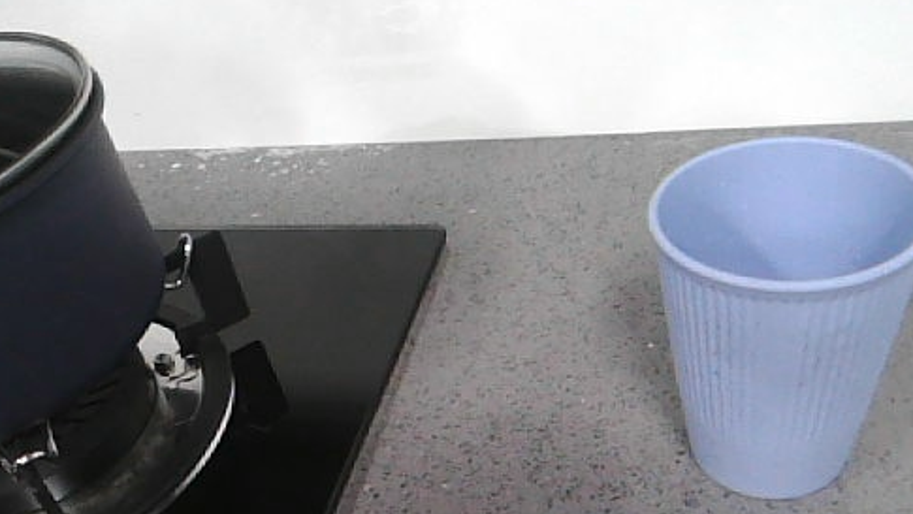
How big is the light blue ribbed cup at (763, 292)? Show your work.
Physical size ≈ 11.7 cm
Opposite edges: (699, 462), (822, 140)
Size in pixels = √((822 - 699)² + (462 - 140)²) = 345 px
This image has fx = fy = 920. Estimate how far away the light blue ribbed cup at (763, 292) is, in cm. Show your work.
Distance from the camera = focal length × physical size / size in pixels = 920 × 11.7 / 345 = 31.2 cm
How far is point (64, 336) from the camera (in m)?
0.319
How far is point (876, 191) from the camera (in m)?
0.291
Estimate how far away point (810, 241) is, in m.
0.315
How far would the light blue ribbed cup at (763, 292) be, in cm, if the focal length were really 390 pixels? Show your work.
Distance from the camera = focal length × physical size / size in pixels = 390 × 11.7 / 345 = 13.2 cm
